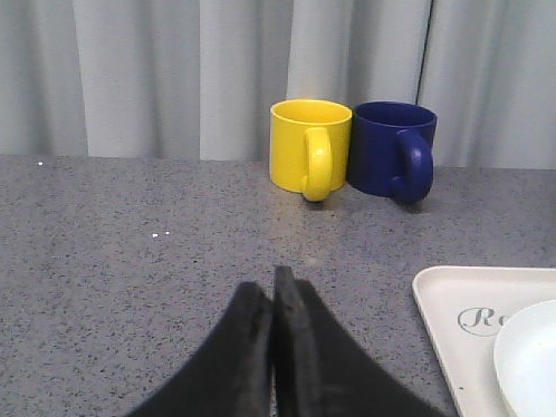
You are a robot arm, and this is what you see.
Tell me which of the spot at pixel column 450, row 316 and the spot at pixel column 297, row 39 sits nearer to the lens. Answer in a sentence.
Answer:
Checking the spot at pixel column 450, row 316 against the spot at pixel column 297, row 39, the one with less depth is the spot at pixel column 450, row 316.
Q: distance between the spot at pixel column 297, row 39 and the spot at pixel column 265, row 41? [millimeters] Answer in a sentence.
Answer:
From the spot at pixel column 297, row 39 to the spot at pixel column 265, row 41 it is 41 millimeters.
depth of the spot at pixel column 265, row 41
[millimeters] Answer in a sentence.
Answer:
In camera coordinates, the spot at pixel column 265, row 41 has a depth of 622 millimeters.
